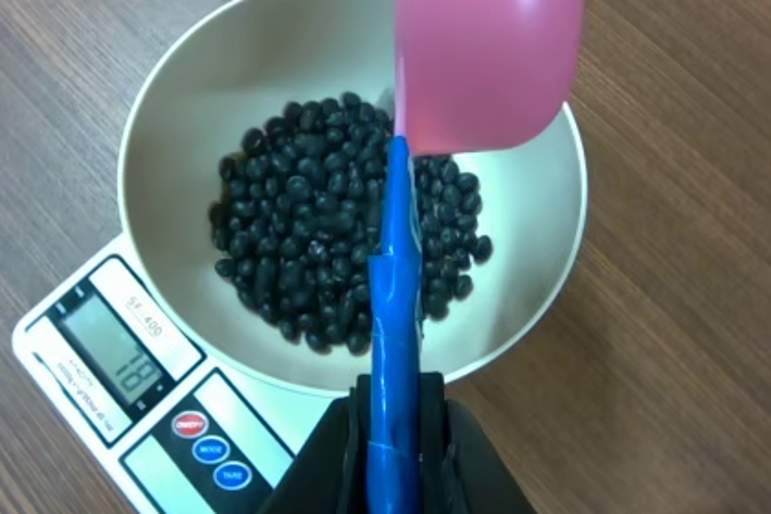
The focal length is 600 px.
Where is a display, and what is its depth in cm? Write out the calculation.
Position in the image: (96, 329)
Endpoints: (79, 309), (145, 390)
Size in pixels = √((145 − 79)² + (390 − 309)²) = 104 px
Actual size ≈ 4.9 cm
Depth = focal length × actual size / size in pixels = 600 × 4.9 / 104 = 28.3 cm
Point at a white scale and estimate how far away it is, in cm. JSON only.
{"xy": [193, 432], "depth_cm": 25.4}
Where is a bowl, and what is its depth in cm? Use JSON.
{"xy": [294, 44], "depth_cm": 26.4}
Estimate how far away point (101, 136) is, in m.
0.321
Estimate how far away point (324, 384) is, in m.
0.190
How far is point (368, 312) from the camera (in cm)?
25.4
